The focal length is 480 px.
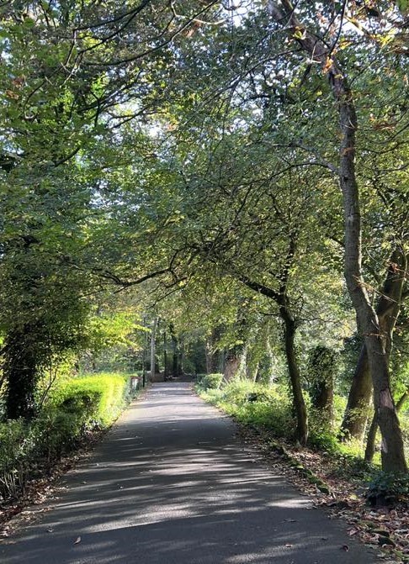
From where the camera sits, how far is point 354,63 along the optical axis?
726 centimetres

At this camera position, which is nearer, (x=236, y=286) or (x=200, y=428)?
(x=236, y=286)

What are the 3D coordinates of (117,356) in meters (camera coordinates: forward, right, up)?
(33.41, -6.00, -5.16)

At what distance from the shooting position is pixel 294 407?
1300 cm

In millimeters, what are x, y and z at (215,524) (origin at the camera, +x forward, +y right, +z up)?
(6008, 130, -3002)

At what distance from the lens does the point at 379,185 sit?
9.78 metres

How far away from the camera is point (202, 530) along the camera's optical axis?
5754 mm

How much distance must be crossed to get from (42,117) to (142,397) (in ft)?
84.4

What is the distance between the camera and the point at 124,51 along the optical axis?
332 inches

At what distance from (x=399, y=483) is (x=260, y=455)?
4837mm

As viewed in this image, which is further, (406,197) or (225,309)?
(225,309)

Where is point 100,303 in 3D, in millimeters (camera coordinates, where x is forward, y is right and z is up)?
(12969, -2779, -563)

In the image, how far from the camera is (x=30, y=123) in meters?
7.61

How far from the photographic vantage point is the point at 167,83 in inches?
346

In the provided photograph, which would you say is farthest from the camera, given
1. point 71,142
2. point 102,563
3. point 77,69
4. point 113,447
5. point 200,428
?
point 200,428

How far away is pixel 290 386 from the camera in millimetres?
13914

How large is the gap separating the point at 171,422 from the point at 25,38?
1383 centimetres

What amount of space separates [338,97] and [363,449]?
10.3 meters

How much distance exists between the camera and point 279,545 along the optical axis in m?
5.21

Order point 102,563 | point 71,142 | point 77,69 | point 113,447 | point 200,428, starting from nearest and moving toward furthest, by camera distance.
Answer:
point 102,563
point 77,69
point 71,142
point 113,447
point 200,428

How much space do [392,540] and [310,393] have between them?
979 centimetres

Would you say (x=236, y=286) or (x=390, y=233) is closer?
(x=390, y=233)

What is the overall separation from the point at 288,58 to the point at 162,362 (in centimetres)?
6768
